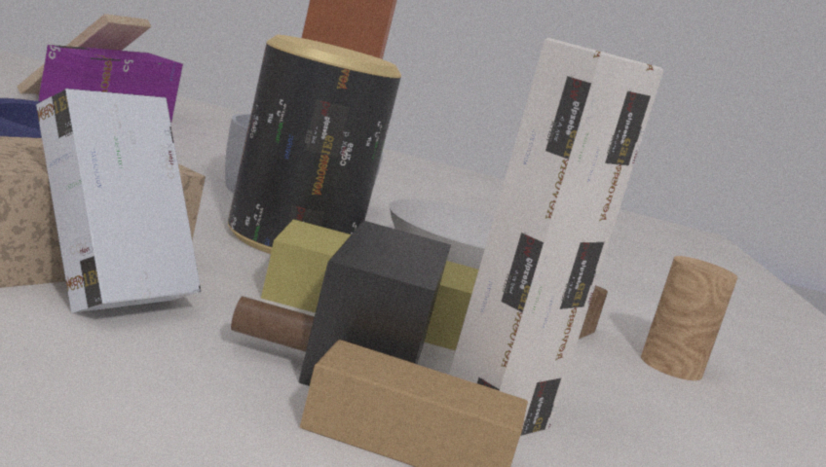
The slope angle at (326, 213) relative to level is 90 deg.
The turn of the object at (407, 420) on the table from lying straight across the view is 12 deg.
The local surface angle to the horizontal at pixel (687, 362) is 90 deg.
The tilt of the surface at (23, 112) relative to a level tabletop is 90 deg.
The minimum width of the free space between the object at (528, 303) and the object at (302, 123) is 15.4 centimeters.
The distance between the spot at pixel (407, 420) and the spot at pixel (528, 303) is 5.9 centimeters.
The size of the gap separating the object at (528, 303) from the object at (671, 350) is 12.6 centimeters.
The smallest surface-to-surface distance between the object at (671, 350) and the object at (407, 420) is 16.8 centimeters.
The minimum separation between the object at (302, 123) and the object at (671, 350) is 16.3 centimeters.
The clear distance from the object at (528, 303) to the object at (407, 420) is 0.4 centimeters.
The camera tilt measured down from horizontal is 13 deg.
